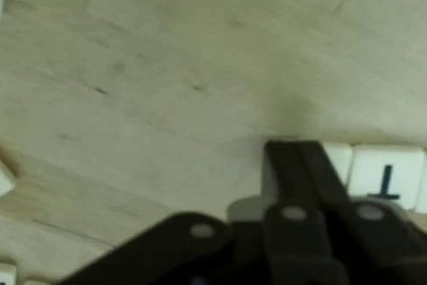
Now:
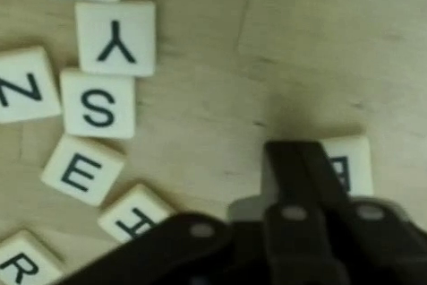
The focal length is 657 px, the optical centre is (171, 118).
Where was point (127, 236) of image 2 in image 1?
out of view
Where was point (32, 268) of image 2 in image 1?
out of view
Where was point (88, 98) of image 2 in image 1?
out of view
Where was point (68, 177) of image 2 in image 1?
out of view
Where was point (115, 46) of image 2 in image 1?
out of view
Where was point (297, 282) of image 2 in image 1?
on the gripper
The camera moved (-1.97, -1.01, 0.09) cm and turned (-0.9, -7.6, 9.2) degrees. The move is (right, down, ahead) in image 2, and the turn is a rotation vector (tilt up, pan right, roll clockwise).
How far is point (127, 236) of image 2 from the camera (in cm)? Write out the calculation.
In image 1: out of view, so can't triangulate
Estimated depth ≈ 18.9 cm
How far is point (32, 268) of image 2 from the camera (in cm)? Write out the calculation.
In image 1: out of view, so can't triangulate
Estimated depth ≈ 20.0 cm
